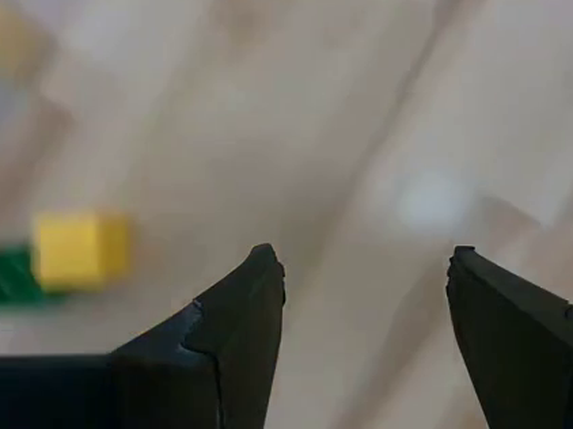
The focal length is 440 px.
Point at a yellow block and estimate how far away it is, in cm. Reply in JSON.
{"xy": [83, 240], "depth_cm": 19.6}
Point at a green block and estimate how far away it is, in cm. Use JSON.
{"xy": [7, 287], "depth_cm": 20.3}
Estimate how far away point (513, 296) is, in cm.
7.7
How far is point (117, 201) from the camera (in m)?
0.228
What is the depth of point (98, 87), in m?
0.231
